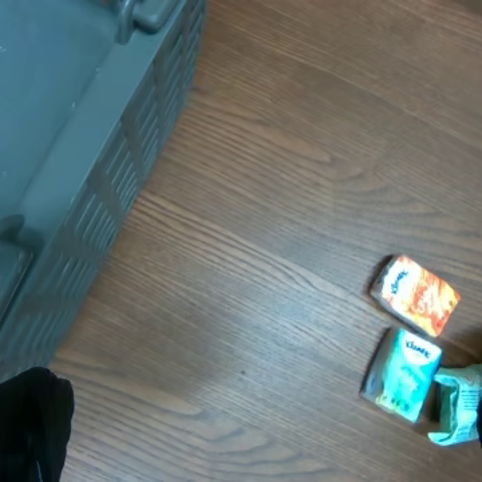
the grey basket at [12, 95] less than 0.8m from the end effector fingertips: yes
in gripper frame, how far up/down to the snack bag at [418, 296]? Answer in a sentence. The gripper's vertical error to the snack bag at [418, 296], expressed in its own frame, is 0.16m down.
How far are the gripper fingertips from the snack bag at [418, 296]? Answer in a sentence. The snack bag at [418, 296] is located 0.36m from the end effector's fingertips.
